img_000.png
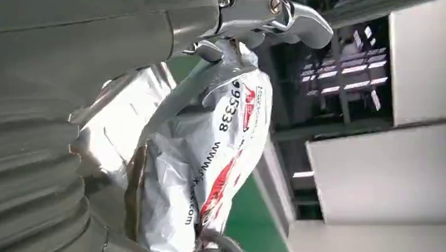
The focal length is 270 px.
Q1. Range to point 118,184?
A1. 0.256m

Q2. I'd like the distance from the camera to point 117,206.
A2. 0.249m

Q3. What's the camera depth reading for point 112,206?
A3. 0.244m

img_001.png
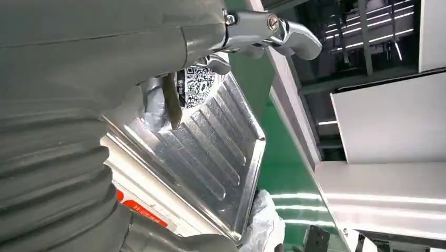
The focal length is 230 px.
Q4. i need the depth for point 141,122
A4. 0.214m

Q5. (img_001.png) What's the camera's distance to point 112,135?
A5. 0.186m

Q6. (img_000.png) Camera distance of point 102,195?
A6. 0.237m

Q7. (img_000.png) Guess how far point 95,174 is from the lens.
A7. 0.234m

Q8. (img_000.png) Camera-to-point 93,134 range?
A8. 0.241m

